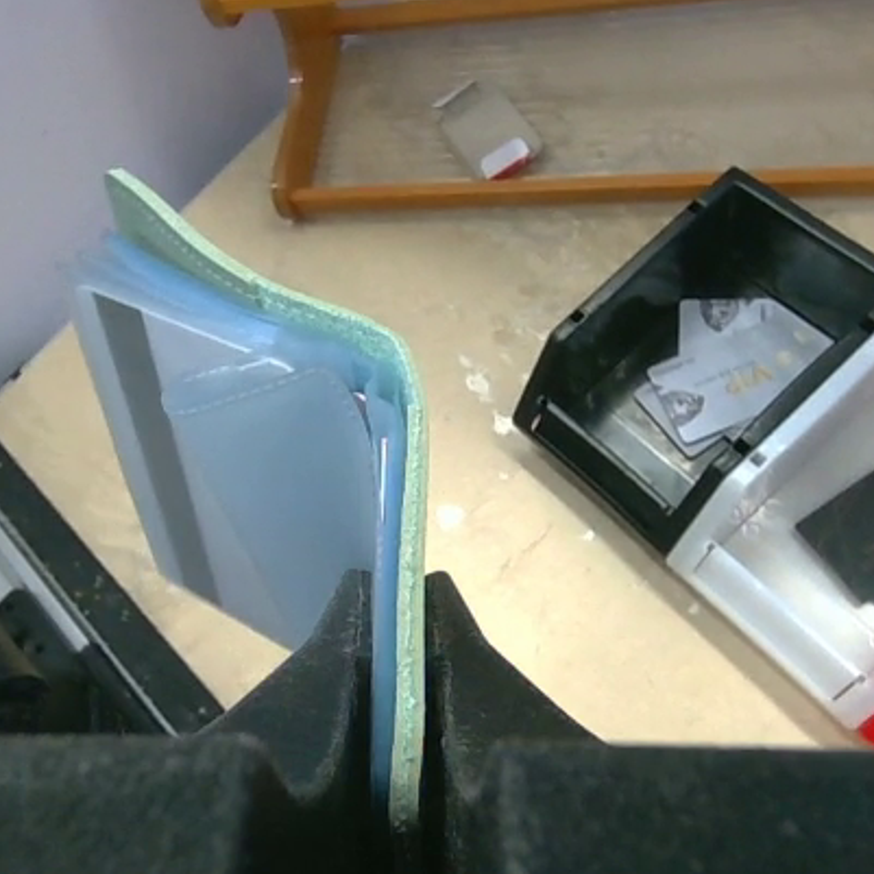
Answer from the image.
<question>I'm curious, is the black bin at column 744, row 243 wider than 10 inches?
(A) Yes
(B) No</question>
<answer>(B) No</answer>
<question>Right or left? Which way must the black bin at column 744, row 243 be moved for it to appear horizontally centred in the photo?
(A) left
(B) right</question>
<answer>(A) left</answer>
